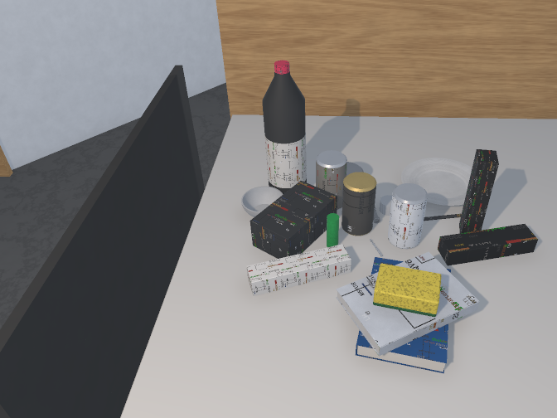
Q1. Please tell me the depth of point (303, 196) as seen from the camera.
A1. Close to 40.8 inches.

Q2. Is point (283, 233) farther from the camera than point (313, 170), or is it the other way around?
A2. My answer is point (313, 170).

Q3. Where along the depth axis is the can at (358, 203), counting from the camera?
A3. Approximately 38.4 inches.

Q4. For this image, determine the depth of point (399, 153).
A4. That's 50.0 inches.

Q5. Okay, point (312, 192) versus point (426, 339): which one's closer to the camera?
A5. Point (426, 339), by the look of it.

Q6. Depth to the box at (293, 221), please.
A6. 38.5 inches.

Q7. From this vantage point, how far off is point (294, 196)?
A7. 40.9 inches from the camera.

